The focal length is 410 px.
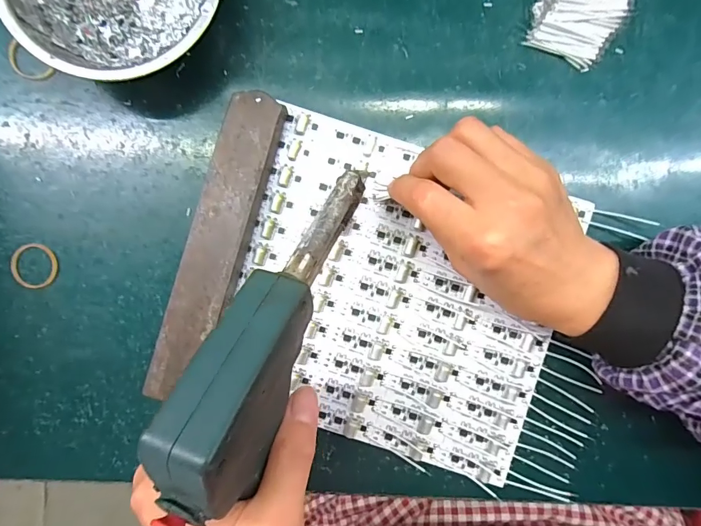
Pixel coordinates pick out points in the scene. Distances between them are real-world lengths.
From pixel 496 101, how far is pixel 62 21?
0.276 metres

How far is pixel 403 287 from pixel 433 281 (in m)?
0.021

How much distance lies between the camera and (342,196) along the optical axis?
21.5 centimetres

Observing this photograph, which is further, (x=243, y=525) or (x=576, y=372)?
(x=576, y=372)

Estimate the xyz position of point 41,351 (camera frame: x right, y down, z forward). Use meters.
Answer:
(-0.206, 0.059, 0.272)

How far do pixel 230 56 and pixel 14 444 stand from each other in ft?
0.973

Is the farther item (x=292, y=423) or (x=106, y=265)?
(x=106, y=265)

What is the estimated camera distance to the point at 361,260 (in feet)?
0.891

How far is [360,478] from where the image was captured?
0.903 feet

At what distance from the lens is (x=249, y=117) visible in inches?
9.93

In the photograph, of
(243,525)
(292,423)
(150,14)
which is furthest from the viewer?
(150,14)

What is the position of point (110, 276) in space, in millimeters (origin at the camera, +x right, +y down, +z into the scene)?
(-160, 9, 272)

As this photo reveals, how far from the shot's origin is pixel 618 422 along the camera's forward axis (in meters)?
0.272

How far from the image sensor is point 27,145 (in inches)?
10.41

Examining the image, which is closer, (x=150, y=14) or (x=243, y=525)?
(x=243, y=525)

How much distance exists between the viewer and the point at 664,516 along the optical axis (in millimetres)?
342

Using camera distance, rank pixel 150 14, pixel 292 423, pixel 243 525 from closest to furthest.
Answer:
1. pixel 243 525
2. pixel 292 423
3. pixel 150 14

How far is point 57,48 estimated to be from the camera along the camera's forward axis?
238mm

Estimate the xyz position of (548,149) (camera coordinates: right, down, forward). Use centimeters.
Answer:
(13.1, -7.5, 27.1)

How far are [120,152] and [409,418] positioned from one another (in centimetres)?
25.9

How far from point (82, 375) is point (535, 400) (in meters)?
0.302

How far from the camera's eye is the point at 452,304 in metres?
0.272

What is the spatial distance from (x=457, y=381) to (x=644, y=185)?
179 millimetres
